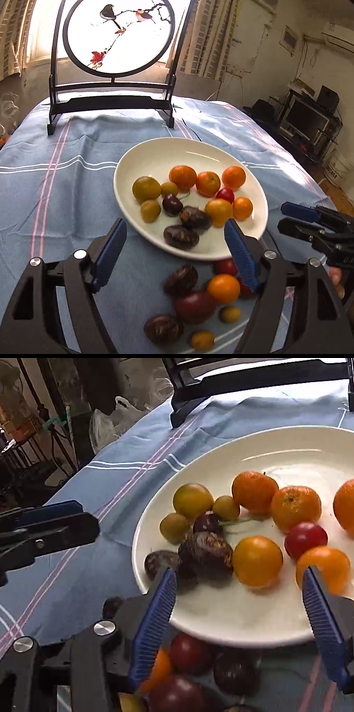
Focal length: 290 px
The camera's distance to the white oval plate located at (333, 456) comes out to twenty-six centimetres.
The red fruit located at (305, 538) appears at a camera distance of nineteen centimetres.
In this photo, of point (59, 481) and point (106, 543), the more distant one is point (59, 481).
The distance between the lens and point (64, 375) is one hundred fifty-three centimetres.
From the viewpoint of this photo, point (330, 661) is seven centimetres away.
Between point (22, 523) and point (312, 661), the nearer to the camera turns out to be point (312, 661).
